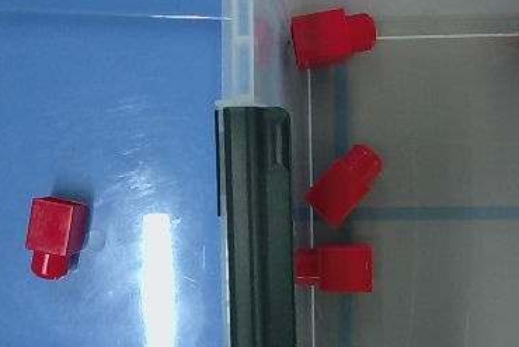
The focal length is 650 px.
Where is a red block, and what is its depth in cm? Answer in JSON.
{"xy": [56, 231], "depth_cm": 46.0}
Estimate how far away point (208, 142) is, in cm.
48.6
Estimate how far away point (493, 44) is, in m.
0.474
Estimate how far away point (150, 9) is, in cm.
47.7
